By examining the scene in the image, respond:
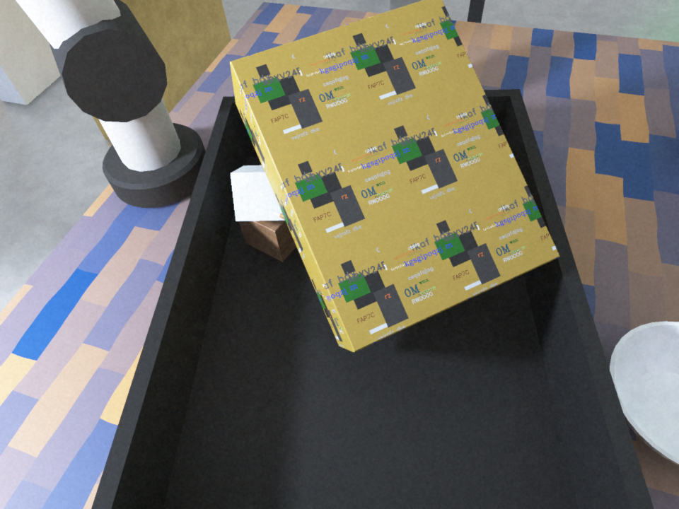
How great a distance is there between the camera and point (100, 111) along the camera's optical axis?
16.06 inches

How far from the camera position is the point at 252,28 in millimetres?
727

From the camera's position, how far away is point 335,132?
0.310 meters

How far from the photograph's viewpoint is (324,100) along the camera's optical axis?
1.022 ft

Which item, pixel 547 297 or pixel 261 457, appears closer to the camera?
pixel 261 457

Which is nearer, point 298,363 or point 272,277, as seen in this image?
point 298,363

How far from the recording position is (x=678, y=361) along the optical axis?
36.0cm

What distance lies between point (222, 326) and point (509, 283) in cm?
25.4

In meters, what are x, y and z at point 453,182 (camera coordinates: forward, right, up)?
(0.318, 0.076, 0.049)

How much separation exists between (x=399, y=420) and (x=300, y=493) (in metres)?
0.086

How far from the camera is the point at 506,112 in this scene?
47.9cm

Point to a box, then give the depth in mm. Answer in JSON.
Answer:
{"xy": [390, 170], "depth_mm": 313}

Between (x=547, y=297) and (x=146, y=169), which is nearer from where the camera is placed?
(x=547, y=297)

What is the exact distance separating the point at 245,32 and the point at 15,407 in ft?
1.913

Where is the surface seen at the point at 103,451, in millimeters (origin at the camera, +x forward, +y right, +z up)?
(354, -176, -147)

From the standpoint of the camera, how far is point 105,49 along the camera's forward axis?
37.7 centimetres

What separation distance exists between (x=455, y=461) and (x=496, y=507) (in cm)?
3.6

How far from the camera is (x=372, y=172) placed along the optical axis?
1.019 feet
